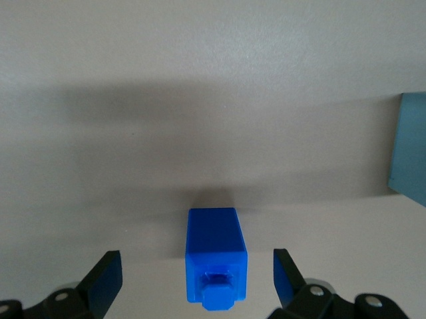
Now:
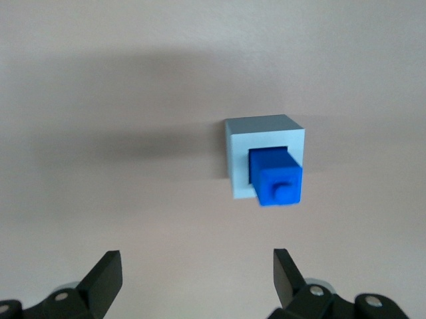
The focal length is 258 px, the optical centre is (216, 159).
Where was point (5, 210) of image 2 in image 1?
[21, 266]
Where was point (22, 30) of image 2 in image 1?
out of view
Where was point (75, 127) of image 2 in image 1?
[150, 124]
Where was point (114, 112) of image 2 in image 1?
[220, 97]
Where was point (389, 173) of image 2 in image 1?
out of view
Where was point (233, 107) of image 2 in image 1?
[413, 86]
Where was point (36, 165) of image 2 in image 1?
[78, 189]
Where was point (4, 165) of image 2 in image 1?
[26, 192]
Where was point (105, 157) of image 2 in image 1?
[194, 174]
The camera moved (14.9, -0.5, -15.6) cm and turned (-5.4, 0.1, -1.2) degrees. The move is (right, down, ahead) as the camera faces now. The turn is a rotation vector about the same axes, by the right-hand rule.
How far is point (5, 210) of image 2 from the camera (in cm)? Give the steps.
Match in image 1: (21, 266)
Lens distortion: small
Corrected for the turn = (21, 266) rotated by (5.4, -0.1, 1.2) degrees = (25, 235)
Parallax in y = 235 - 210 = 25 px
Pixels from centre = 235 - 159 = 76 px
Depth = (focal length × move down - pixels from centre × move ahead) / parallax = (258 × (-0.5) - 76 × (-15.6)) / 25 = (-129 - (-1185.6)) / 25 = 1056.6 / 25 = 42.3 cm
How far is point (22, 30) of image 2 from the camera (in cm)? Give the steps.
Match in image 1: out of view, so can't triangulate
Depth ≈ 32.0 cm
